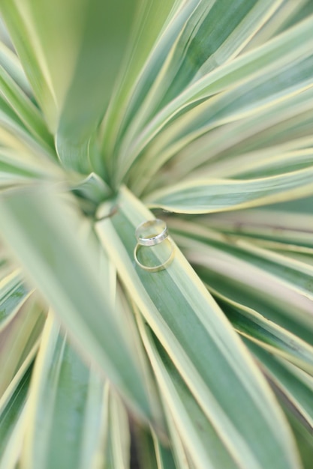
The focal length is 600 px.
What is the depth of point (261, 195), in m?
0.32
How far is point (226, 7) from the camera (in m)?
0.36
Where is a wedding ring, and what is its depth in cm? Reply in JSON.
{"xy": [158, 266], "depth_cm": 32.0}
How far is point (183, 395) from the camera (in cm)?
28.7
